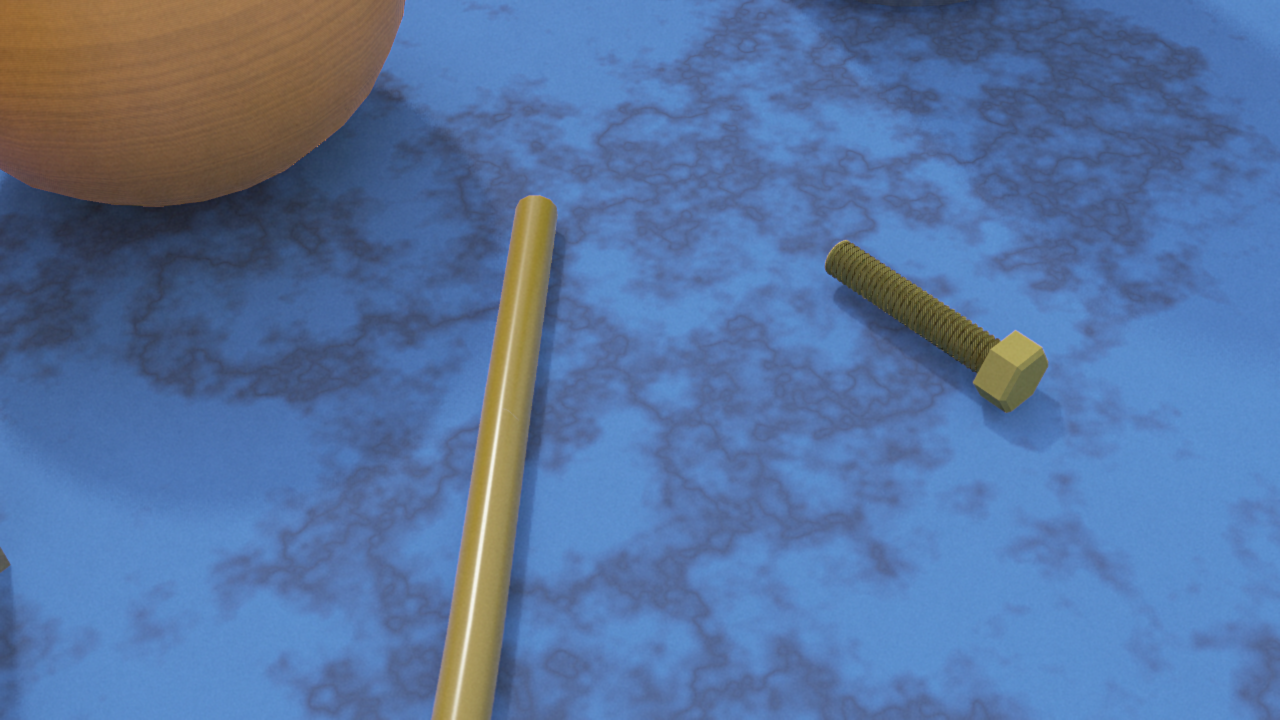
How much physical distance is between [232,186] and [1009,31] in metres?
0.14

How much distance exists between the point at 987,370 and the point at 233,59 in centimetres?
11.0

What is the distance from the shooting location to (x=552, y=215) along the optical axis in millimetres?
222

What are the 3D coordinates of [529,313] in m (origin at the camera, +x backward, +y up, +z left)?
(-0.206, 0.007, 0.016)

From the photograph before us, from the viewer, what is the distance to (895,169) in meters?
0.24

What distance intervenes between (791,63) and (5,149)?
0.13 metres

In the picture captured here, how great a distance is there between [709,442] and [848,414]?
0.02 m

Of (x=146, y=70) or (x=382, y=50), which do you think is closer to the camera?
(x=146, y=70)

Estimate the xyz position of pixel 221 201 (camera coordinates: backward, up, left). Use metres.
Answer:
(-0.234, 0.026, 0.069)

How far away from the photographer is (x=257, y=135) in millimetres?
205

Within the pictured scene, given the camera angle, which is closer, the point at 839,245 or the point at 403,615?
the point at 403,615

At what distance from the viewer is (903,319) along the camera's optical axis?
0.20 meters

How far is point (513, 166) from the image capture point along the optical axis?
0.783ft

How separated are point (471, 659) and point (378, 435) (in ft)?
0.14

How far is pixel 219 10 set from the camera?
0.19 meters

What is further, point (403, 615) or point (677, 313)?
point (677, 313)

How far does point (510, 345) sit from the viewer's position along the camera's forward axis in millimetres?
201

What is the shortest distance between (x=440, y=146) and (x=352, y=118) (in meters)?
0.02

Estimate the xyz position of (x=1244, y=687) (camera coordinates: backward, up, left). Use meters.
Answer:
(-0.168, -0.038, -0.071)

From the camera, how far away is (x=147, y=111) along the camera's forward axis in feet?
0.63

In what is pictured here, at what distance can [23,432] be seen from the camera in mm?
200
